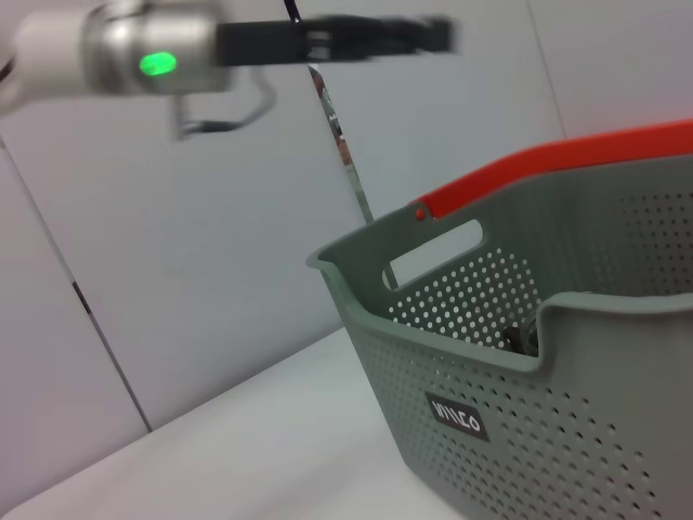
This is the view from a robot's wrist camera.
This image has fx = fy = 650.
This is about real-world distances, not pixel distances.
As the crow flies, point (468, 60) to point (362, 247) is 25.1 centimeters.
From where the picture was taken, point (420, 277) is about 58.0 centimeters away.
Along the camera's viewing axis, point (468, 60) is 66.9 centimeters out.
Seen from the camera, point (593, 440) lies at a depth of 29.4 centimeters.
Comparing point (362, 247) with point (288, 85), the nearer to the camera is point (362, 247).
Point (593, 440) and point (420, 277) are 29.7 centimeters apart.
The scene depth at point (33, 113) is 79.5 centimeters.
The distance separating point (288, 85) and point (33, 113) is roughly 32.2 centimeters.
